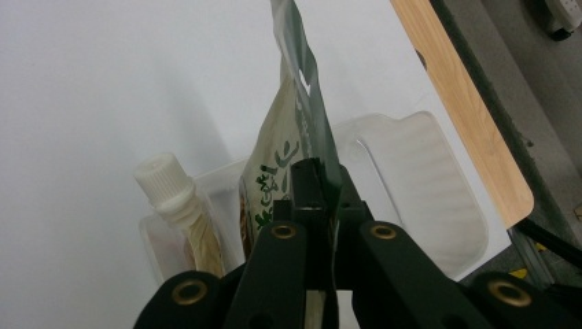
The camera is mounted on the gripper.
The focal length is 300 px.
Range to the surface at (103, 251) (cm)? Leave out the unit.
24.3
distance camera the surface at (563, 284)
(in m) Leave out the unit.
1.124
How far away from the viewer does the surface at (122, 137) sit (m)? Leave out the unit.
0.266
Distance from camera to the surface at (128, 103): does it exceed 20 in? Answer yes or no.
No.
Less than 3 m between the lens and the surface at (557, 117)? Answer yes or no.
Yes.
